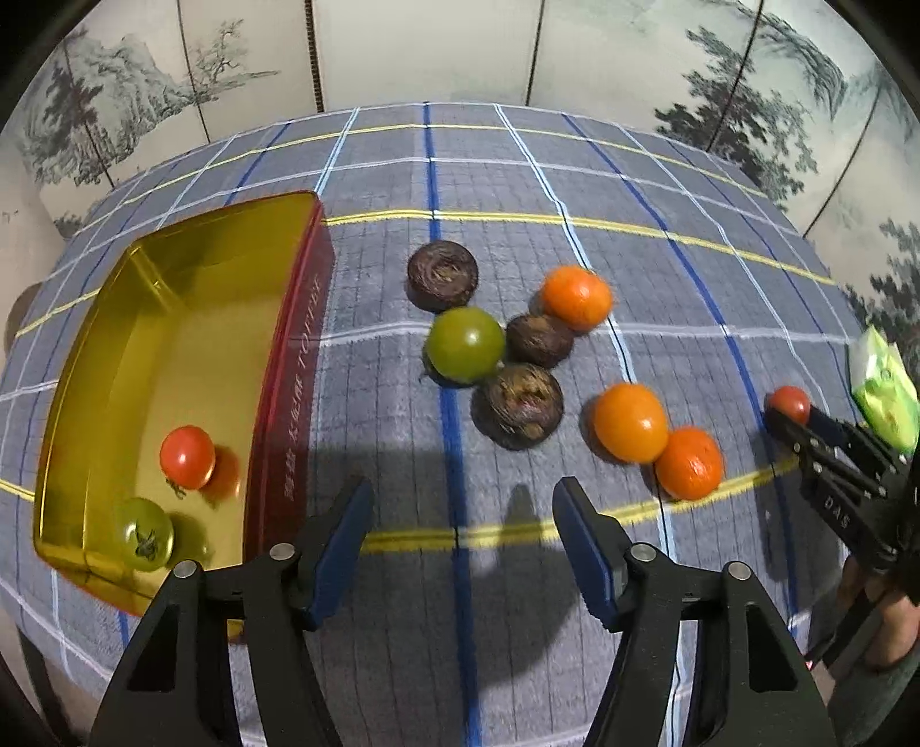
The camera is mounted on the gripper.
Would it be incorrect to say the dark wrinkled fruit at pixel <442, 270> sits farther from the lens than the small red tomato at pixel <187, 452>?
no
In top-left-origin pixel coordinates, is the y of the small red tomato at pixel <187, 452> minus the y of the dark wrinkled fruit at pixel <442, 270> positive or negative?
positive
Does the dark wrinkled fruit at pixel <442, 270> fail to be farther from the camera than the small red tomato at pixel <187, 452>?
no
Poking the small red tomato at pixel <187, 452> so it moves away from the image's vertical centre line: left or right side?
right
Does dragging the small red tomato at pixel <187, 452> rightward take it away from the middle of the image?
no
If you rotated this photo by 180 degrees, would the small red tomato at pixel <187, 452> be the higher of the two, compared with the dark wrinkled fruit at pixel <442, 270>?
yes
